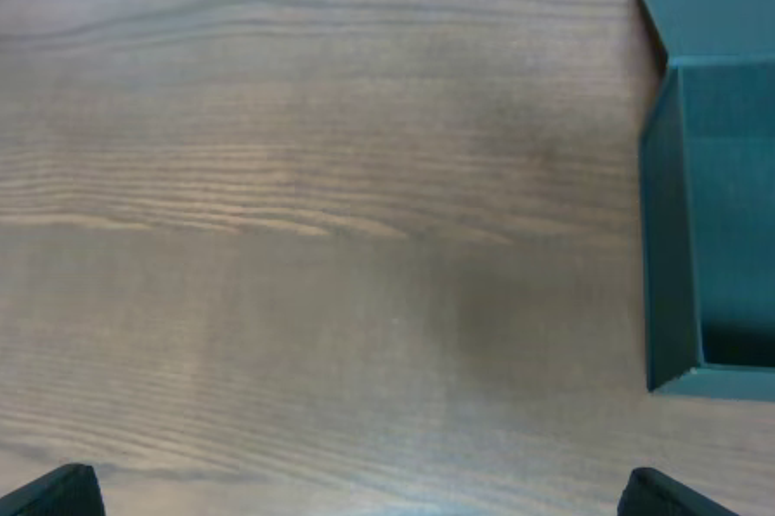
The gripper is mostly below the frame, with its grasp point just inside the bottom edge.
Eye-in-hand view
> gripper to the box near (772, 148): go left or go right?
I'm going with right.
